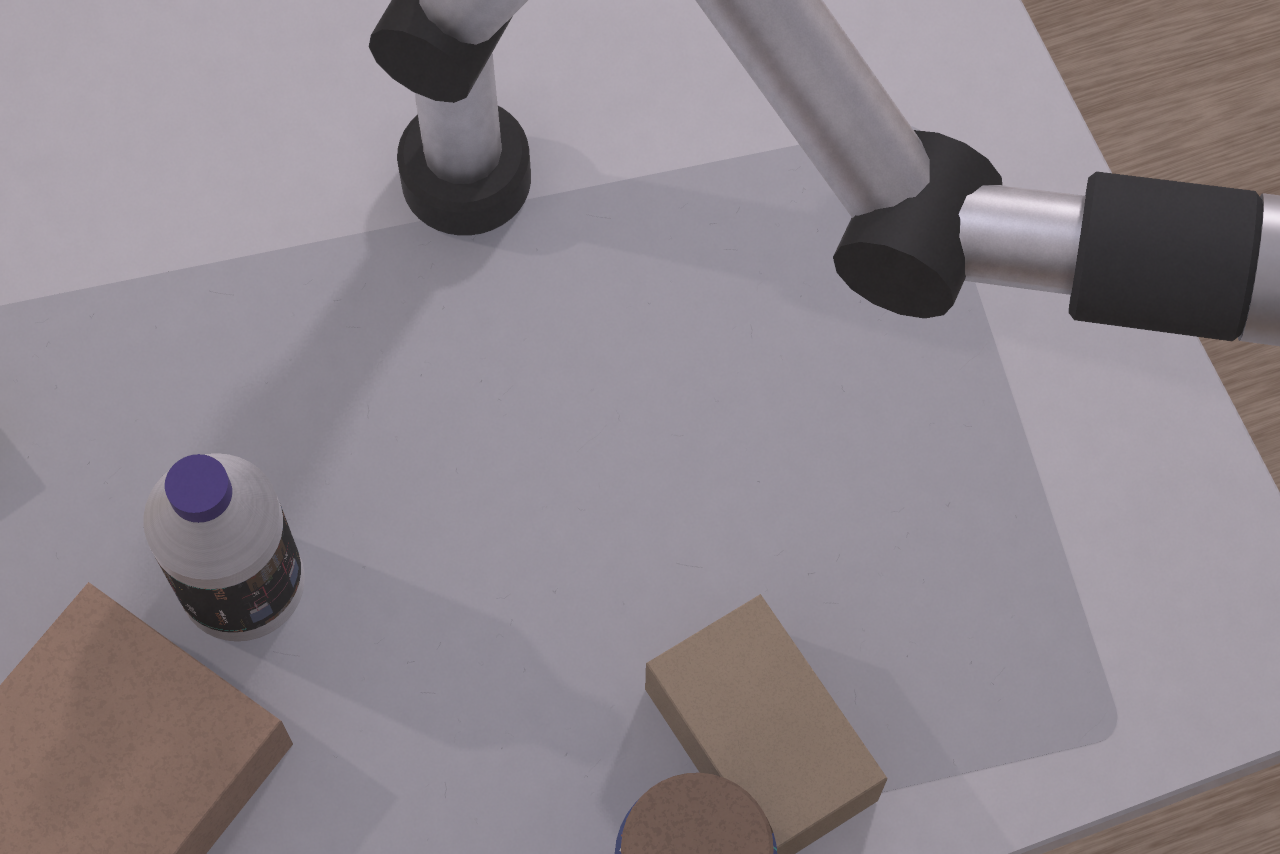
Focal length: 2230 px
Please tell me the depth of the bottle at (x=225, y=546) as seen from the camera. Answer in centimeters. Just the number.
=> 107.6
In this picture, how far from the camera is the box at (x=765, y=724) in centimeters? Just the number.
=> 110.7
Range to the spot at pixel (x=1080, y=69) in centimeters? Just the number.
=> 209.7
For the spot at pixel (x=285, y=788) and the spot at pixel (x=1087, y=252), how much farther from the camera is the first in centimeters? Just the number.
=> 19.7
